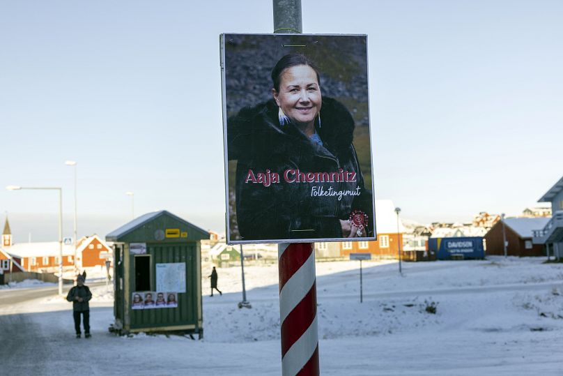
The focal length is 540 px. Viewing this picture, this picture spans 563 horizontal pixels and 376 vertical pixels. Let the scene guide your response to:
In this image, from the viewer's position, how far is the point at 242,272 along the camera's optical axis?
23906 mm

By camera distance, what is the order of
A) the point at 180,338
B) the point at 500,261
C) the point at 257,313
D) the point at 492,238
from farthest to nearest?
the point at 492,238 > the point at 500,261 > the point at 257,313 > the point at 180,338

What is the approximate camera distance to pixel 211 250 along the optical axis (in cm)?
6525

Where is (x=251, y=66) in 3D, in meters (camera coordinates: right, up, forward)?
(-0.20, 0.83, 3.67)

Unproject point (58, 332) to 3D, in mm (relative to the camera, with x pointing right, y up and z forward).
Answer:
(-6670, -4308, 16094)

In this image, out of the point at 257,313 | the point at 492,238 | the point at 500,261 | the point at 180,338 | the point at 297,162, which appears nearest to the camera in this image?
the point at 297,162

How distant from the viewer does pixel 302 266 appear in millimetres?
3590

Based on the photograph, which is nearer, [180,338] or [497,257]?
[180,338]

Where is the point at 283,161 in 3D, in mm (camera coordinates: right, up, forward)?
(12, 178, 3629)

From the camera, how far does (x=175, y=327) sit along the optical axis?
16.1 m

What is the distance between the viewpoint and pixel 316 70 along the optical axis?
374 centimetres

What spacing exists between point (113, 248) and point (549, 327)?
1420 cm

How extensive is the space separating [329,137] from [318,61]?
1.78 feet

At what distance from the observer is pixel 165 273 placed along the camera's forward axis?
52.9 feet

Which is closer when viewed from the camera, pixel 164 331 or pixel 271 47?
pixel 271 47

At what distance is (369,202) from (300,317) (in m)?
0.90

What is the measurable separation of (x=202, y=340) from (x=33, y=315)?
9.56 meters

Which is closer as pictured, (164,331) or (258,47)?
(258,47)

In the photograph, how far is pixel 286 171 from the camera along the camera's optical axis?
3611 mm

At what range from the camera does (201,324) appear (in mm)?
16328

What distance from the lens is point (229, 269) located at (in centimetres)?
5472

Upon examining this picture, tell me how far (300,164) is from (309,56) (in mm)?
758

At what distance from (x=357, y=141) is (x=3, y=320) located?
20715 millimetres
